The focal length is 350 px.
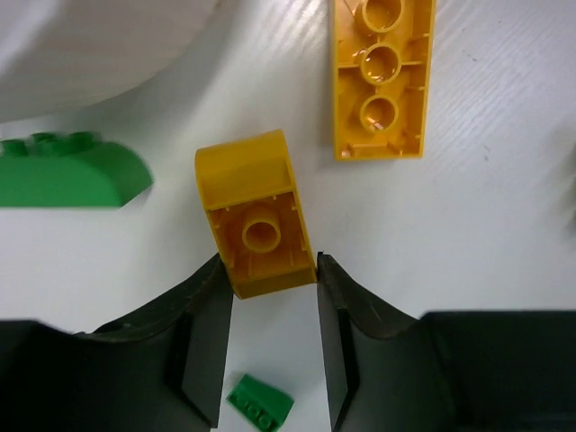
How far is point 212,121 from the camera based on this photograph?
5.67 inches

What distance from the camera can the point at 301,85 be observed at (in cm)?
13.8

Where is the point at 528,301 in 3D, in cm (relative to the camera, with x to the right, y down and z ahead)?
(11.6, 4.2, 17.1)

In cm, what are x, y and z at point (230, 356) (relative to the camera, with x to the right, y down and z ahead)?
(-3.3, 7.6, 19.1)

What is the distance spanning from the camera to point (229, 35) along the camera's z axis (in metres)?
0.132

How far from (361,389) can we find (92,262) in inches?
6.11

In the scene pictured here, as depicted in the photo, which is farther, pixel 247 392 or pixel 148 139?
pixel 247 392

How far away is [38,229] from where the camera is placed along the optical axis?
0.165 meters

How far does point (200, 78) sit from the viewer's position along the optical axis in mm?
138

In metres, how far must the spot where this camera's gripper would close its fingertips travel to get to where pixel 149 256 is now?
0.064

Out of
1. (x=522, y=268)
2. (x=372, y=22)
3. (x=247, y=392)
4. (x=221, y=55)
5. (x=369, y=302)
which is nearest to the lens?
(x=369, y=302)

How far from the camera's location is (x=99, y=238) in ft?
0.543

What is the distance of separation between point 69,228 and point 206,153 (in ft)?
0.299

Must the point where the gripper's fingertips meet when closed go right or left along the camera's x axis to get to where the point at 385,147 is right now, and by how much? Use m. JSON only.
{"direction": "right", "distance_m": 0.041}

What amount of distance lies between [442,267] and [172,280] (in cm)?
13.0

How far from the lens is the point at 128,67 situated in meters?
0.089

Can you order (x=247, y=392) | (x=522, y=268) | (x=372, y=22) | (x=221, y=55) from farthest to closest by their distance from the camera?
1. (x=247, y=392)
2. (x=522, y=268)
3. (x=221, y=55)
4. (x=372, y=22)

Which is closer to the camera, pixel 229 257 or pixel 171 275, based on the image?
pixel 229 257

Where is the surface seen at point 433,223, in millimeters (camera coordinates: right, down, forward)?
(64, 3, 157)

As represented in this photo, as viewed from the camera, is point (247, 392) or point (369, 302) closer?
point (369, 302)

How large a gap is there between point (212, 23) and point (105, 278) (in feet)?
0.420

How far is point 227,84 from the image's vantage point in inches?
5.45

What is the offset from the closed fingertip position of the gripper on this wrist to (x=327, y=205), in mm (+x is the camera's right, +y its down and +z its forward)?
(22, -23, 7)

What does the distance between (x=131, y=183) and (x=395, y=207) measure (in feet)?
0.361

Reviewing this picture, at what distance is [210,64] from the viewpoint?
0.136m

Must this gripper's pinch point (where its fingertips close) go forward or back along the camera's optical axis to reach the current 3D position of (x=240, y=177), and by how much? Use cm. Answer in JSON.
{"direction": "back", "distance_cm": 3.4}

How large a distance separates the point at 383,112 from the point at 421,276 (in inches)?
3.32
